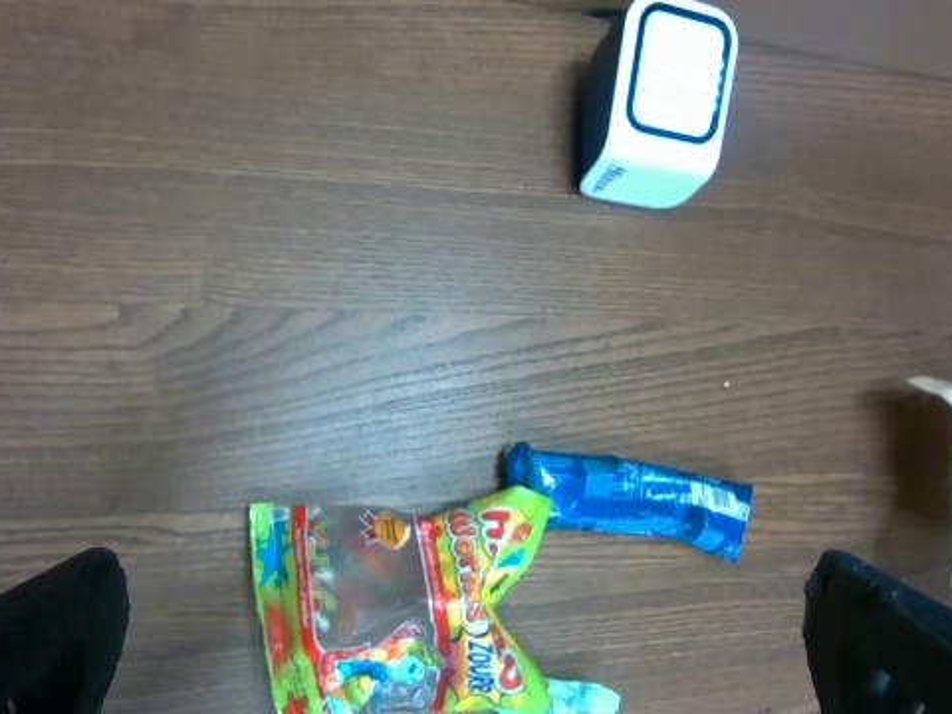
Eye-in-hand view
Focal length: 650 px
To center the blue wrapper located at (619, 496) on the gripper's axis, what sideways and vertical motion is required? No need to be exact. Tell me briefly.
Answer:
Go 4 inches right and 8 inches down.
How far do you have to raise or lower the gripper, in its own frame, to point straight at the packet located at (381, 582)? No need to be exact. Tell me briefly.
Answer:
You'd move 8 inches down.
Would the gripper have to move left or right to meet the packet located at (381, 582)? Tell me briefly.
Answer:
Looks like left.
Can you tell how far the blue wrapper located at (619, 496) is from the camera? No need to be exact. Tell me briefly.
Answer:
Estimated at 16 inches.
